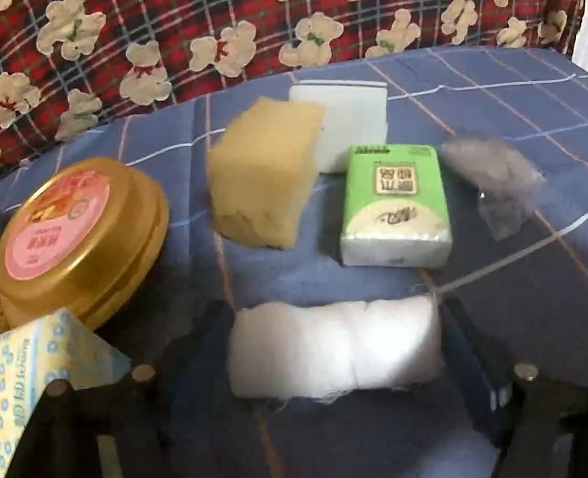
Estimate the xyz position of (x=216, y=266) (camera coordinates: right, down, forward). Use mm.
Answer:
(-41, 15, 170)

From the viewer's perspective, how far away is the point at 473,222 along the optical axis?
0.542 feet

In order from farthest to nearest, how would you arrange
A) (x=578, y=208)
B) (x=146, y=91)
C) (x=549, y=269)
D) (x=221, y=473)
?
(x=146, y=91) → (x=578, y=208) → (x=549, y=269) → (x=221, y=473)

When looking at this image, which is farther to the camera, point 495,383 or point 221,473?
point 221,473

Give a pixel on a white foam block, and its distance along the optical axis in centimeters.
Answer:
(344, 117), 17.4 centimeters

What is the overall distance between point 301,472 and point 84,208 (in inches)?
5.89

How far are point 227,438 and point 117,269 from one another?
0.272 feet

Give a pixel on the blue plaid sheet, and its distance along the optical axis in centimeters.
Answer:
(586, 284), 12.5 centimeters

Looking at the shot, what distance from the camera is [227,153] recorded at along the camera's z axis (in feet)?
0.45

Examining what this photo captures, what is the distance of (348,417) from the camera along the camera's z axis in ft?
0.37

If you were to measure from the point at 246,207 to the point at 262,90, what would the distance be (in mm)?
201

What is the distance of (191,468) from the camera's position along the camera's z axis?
10.5 cm

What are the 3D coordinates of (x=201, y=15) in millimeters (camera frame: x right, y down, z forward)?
(-99, -217, 263)

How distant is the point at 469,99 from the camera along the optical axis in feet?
0.84

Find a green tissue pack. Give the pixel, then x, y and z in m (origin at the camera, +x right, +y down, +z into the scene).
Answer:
(395,203), at (0.046, -0.016, 0.145)

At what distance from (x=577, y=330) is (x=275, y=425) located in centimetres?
14.7

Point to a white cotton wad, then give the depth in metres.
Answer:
(338, 354), 0.104 metres

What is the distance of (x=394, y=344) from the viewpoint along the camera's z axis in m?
0.10

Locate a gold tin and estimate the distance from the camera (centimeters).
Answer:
(80, 241), 12.4 centimeters

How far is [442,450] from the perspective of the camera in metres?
0.10

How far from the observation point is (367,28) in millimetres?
319

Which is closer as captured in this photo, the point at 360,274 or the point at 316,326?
the point at 316,326

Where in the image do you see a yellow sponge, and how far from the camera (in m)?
[263,171], 0.135 m
